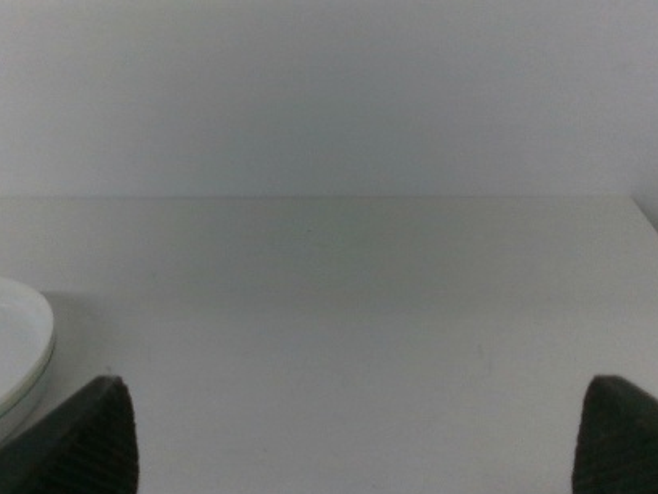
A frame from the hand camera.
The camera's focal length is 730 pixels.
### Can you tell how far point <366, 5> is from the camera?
Its depth is about 57.5 cm.

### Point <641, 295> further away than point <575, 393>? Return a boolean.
True

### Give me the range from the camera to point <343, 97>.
I'd say 60.9 cm.

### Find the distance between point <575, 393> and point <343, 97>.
About 31.5 cm, straight-line.

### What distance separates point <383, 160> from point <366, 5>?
Close to 13.0 cm.

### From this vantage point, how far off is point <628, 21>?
About 57.3 cm from the camera.

